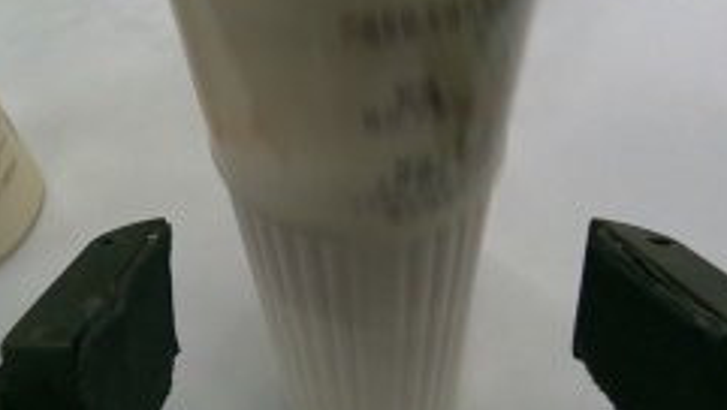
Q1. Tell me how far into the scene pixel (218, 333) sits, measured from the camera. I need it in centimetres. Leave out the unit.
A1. 21.6

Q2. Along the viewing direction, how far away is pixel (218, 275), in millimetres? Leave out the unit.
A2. 230

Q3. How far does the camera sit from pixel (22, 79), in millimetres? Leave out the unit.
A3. 305

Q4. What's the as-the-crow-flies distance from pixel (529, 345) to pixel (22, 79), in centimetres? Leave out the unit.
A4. 25.7

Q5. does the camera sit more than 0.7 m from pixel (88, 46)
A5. No.

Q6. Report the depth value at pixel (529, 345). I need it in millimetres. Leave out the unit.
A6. 212

